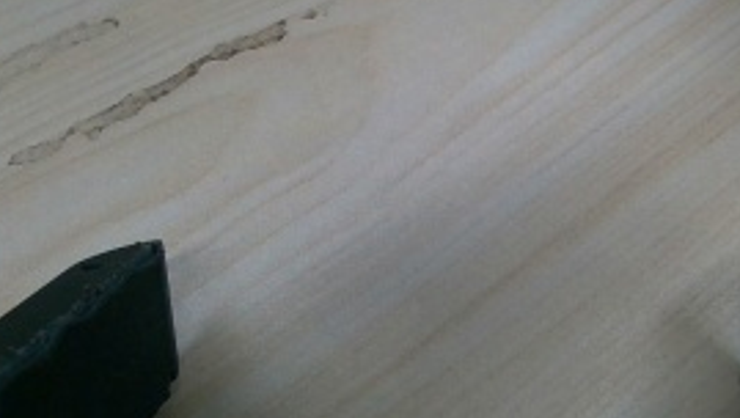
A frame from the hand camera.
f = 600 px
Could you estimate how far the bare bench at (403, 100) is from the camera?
around 12.6 cm
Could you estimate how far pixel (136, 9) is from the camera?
around 14.0 cm
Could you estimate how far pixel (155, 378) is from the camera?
around 8.2 cm
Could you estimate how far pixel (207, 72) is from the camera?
around 13.1 cm
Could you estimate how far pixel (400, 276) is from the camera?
around 10.8 cm
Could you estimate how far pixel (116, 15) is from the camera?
around 14.0 cm
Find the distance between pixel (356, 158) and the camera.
around 12.0 cm
